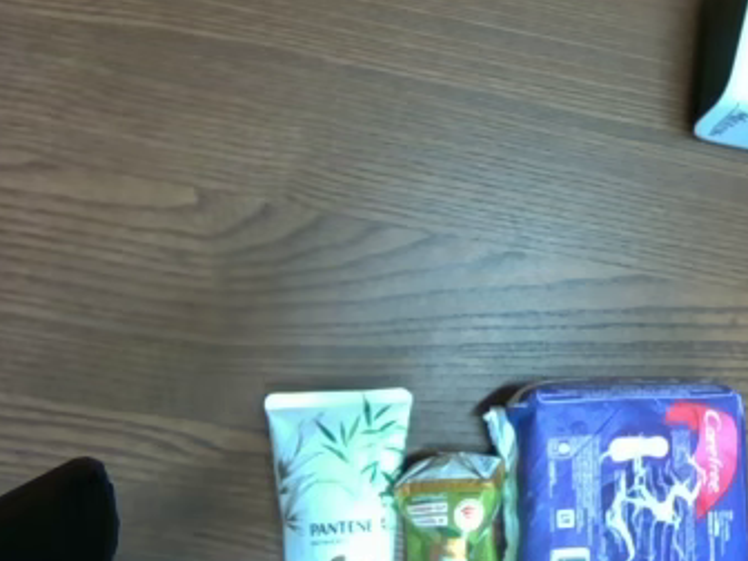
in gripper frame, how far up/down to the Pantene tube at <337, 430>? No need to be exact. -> 18 cm down.
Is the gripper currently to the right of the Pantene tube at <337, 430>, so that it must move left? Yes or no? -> Yes.
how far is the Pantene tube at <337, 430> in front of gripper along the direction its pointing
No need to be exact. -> 23 cm.
